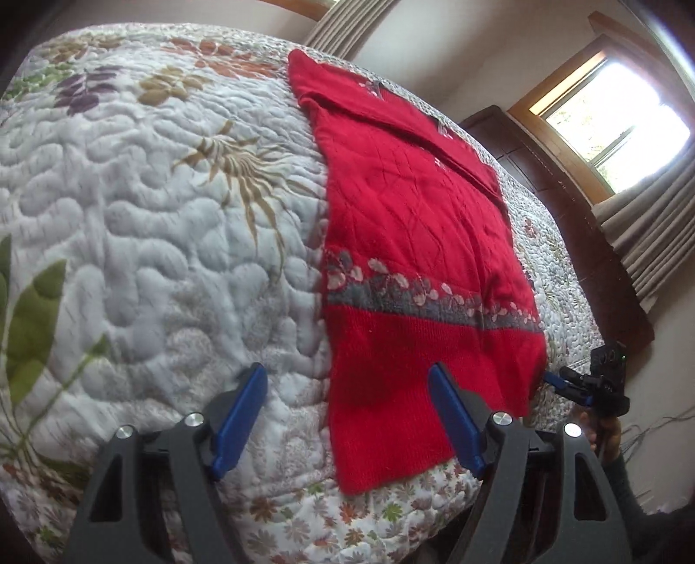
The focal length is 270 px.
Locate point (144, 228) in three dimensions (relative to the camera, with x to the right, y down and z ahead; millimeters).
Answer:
(-78, -26, 78)

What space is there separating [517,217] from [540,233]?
11.5 cm

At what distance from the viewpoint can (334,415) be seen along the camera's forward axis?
123 mm

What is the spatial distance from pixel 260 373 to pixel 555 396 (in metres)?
0.525

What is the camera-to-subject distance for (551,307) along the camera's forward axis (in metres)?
0.409

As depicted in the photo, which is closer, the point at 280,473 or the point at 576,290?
the point at 280,473

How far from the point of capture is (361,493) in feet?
0.357

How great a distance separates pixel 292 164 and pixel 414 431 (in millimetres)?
188

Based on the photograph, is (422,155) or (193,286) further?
(422,155)

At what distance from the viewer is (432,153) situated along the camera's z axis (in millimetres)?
329

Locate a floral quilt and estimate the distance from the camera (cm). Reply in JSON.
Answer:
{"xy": [152, 208], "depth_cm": 8.2}

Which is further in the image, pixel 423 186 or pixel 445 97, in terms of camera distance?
pixel 445 97

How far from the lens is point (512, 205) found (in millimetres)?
582

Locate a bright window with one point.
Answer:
(617, 126)

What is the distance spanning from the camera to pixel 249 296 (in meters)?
0.106

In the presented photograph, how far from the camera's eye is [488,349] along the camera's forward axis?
233mm

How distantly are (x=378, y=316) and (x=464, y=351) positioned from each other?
0.098 m

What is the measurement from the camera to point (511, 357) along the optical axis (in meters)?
0.241

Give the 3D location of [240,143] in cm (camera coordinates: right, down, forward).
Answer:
(-6.5, -9.3, 13.4)
